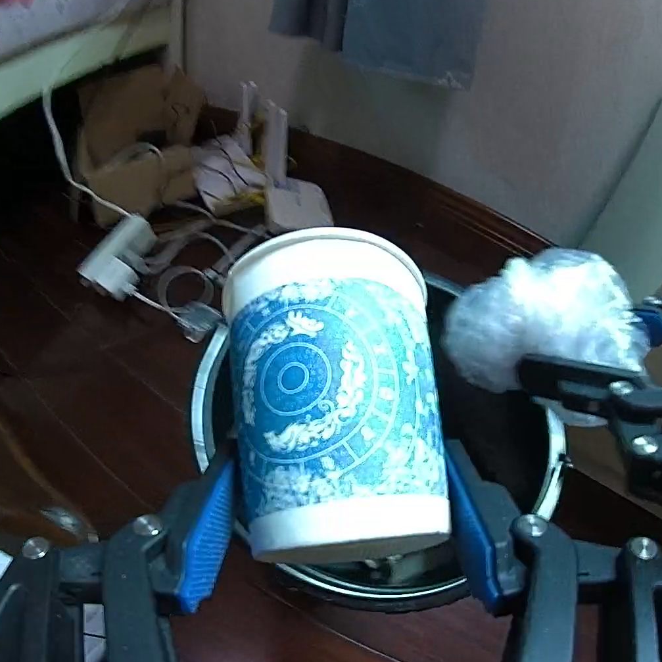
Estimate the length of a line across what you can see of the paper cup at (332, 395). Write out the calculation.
True size ≈ 5.3 cm
Opposite edges: (233, 405), (435, 385)
Size in pixels = √((435 - 233)² + (405 - 385)²) = 203 px
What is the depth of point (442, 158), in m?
0.649
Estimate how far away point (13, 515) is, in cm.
19.4
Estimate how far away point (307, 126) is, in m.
0.736
